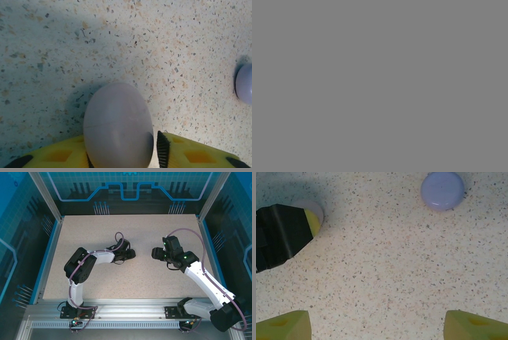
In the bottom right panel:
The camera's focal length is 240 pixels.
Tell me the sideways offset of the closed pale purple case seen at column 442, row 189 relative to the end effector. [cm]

7.6 cm to the right

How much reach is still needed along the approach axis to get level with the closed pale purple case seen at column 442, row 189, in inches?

roughly 7.8 in

